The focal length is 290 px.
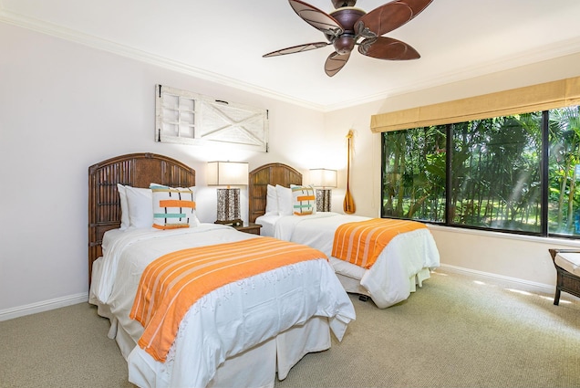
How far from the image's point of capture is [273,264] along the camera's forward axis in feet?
5.60

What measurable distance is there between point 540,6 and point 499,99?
121 cm

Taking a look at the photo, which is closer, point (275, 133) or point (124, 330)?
point (124, 330)

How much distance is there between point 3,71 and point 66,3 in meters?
0.83

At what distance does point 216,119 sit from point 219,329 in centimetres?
300

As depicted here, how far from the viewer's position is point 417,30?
270cm

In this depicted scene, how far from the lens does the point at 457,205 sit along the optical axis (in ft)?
12.9

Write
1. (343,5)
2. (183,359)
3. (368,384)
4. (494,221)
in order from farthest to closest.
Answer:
(494,221)
(343,5)
(368,384)
(183,359)

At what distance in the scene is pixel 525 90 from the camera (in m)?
3.22

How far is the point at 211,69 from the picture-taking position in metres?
3.63

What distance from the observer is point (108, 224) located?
114 inches

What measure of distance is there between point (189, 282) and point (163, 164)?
2.24 m

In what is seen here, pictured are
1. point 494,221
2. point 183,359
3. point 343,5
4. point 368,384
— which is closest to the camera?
point 183,359

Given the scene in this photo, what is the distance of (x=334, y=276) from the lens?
6.52 ft

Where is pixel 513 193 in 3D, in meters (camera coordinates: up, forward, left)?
(0.01, 3.50, -2.75)

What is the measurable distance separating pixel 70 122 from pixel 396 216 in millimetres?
4340

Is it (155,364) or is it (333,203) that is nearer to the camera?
(155,364)

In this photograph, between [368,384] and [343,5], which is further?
[343,5]

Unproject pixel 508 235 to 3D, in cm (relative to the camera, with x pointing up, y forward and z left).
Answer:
(-49, 343, -263)

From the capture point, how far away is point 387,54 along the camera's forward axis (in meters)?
2.35

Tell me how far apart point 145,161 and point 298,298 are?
2.37 m

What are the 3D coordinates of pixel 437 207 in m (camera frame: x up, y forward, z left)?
(-0.20, 4.11, -2.13)

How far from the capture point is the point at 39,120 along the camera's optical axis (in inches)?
103
